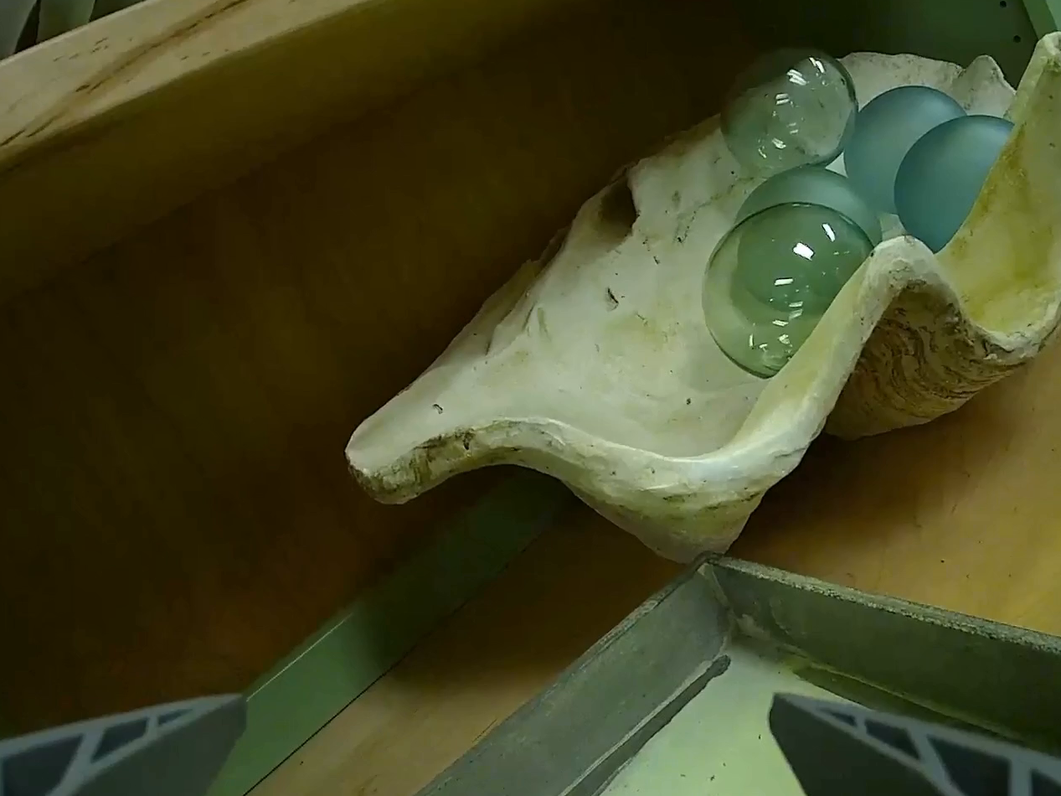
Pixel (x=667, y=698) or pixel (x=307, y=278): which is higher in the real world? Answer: Of pixel (x=667, y=698) and pixel (x=307, y=278), pixel (x=307, y=278) is higher.
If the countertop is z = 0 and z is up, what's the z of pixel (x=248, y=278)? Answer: Relative to the countertop, the height of pixel (x=248, y=278) is 27.6 cm.
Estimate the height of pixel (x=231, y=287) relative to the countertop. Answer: Relative to the countertop, the height of pixel (x=231, y=287) is 27.7 cm.
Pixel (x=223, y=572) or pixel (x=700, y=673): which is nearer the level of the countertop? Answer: Of pixel (x=223, y=572) and pixel (x=700, y=673), pixel (x=700, y=673) is lower.
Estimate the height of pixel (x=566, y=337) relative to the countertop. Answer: Relative to the countertop, the height of pixel (x=566, y=337) is 14.0 cm.
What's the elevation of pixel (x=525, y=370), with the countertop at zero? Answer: Measured up from the countertop, pixel (x=525, y=370) is at 14.1 cm.
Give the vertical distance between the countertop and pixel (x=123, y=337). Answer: Relative to the countertop, the height of pixel (x=123, y=337) is 28.5 cm.
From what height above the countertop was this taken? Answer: The camera is 23.9 cm above the countertop.
